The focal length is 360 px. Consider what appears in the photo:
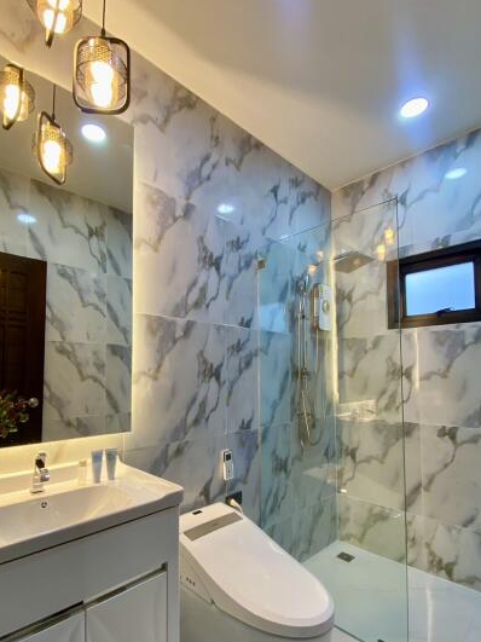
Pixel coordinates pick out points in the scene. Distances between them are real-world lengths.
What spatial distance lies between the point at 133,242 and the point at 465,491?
2.25m

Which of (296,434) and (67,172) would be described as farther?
(296,434)

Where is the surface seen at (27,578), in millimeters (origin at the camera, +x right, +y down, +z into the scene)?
(-473, 570, 710)

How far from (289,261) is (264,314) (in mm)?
423

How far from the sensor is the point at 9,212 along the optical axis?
3.93 feet

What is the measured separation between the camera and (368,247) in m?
2.38

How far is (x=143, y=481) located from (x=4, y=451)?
0.47 metres

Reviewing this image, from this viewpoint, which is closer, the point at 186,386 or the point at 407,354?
the point at 186,386

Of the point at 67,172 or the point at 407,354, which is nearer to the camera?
the point at 67,172

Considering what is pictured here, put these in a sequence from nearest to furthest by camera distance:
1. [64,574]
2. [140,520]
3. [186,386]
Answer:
1. [64,574]
2. [140,520]
3. [186,386]

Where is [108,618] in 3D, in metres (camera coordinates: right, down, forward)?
(-0.34, 0.77, 0.83)

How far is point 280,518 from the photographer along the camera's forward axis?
203cm

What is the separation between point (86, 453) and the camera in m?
1.29

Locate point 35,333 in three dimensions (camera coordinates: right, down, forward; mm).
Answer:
(-728, 47, 1229)

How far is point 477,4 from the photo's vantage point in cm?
153

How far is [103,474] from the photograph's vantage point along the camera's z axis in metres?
1.19

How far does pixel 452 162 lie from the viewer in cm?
230

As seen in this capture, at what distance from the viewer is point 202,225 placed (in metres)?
1.82

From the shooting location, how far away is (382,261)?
236 cm

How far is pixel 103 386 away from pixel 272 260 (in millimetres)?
1284

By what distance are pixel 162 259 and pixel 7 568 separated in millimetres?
1231

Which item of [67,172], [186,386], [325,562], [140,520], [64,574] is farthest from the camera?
[325,562]

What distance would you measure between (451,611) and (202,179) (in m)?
2.57
